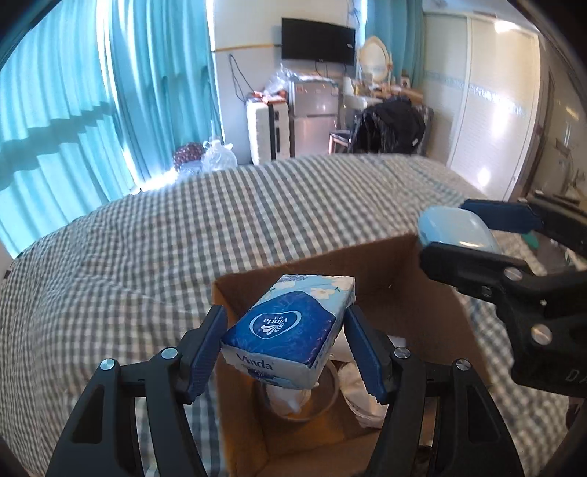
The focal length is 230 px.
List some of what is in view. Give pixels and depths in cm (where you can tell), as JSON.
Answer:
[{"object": "open cardboard box", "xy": [422, 294], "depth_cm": 21.8}, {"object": "grey checked cover", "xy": [183, 235], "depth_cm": 36.5}, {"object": "white wardrobe", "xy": [495, 110]}, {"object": "blue Vinda tissue pack", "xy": [289, 330], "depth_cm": 9.5}, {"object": "case", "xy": [453, 229], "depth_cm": 8.4}, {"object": "round tape roll", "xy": [316, 400], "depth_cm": 20.6}]

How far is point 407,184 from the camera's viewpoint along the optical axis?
0.475 m

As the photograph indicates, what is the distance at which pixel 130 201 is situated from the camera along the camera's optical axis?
0.427m

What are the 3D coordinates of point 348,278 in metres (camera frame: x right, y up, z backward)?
(0.037, -0.016, -0.128)

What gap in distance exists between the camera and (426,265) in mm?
91

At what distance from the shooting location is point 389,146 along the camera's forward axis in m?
1.081

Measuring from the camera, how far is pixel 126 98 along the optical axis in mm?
1236

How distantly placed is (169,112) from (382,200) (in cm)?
205.9

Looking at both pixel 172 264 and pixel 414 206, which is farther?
pixel 414 206

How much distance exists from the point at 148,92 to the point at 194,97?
0.443 m

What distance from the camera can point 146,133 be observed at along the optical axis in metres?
1.554

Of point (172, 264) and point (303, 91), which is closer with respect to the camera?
point (172, 264)

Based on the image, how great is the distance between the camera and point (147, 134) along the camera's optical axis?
156.7cm

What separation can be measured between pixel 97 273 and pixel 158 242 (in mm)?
138

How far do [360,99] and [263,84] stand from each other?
848 mm

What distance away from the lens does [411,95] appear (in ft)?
4.923

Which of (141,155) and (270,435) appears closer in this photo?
(270,435)

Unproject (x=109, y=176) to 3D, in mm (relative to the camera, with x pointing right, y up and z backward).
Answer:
(-1255, 538, -1193)
